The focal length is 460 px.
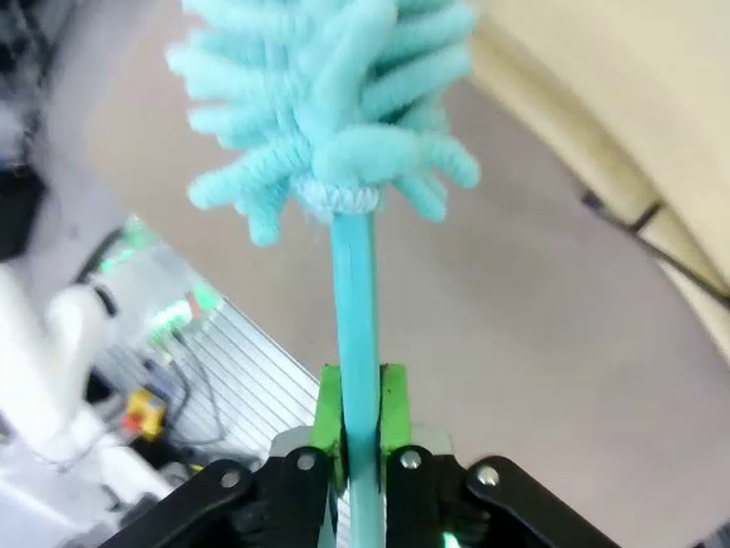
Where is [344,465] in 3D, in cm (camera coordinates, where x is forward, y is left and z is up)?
(11.4, 0.5, -5.1)

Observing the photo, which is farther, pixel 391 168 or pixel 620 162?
pixel 620 162

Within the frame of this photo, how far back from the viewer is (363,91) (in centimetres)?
9.5

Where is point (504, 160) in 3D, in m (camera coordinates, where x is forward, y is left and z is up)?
(0.463, -0.149, 0.122)

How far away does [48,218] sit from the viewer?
5.993 feet

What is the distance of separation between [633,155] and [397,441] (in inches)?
11.39

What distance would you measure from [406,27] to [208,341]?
797 millimetres

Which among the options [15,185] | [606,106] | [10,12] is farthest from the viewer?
[15,185]

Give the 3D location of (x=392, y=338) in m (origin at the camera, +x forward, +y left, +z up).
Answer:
(0.555, -0.034, -0.079)

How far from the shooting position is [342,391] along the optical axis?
12.7 cm

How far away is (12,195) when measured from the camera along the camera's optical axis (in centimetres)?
158.9

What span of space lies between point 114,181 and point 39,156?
5.613 ft

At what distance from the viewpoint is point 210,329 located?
801 mm

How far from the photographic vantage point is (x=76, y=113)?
164.1cm

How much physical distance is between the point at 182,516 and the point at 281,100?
0.094 metres

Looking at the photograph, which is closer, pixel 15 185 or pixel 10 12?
pixel 10 12

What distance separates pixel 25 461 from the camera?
0.754m

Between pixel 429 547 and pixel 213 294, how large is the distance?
29.82 inches

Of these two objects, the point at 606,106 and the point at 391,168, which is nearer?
the point at 391,168

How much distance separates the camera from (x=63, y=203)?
1.780m

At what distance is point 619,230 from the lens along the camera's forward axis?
1.473ft

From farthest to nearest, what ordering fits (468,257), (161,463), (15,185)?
(15,185) > (161,463) > (468,257)

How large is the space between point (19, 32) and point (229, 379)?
173.9 cm
